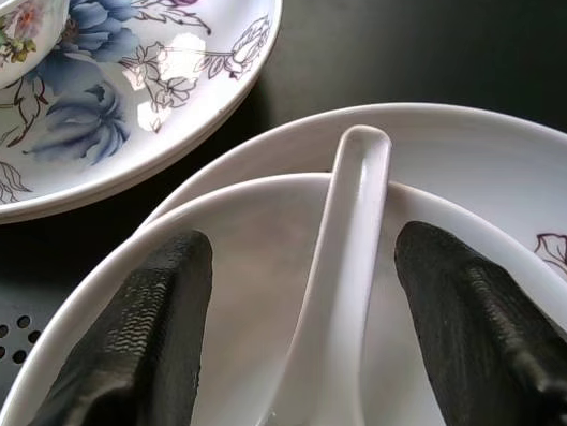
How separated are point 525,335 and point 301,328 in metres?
0.056

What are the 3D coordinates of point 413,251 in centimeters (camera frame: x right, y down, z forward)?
(3.0, 0.9, 10.4)

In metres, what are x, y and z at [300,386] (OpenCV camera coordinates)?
(0.004, 0.044, 0.109)

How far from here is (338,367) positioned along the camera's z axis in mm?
106

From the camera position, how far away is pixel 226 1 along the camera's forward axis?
20.9 cm

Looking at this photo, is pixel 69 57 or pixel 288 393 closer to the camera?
pixel 288 393

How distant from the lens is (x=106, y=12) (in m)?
0.210

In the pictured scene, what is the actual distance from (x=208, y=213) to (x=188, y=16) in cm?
14.1

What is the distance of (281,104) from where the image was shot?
7.87 inches

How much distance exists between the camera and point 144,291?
0.070 meters

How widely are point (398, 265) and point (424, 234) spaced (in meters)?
0.014

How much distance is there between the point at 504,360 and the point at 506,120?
4.39 inches

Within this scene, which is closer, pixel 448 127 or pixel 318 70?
pixel 448 127

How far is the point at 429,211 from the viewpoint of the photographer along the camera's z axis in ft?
0.399

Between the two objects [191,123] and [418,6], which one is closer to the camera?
[191,123]

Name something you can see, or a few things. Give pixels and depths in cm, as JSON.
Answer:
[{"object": "white spoon", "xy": [338, 282], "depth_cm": 11.0}]

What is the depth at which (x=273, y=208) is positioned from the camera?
0.122m

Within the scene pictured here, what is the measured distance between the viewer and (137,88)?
19.3 cm
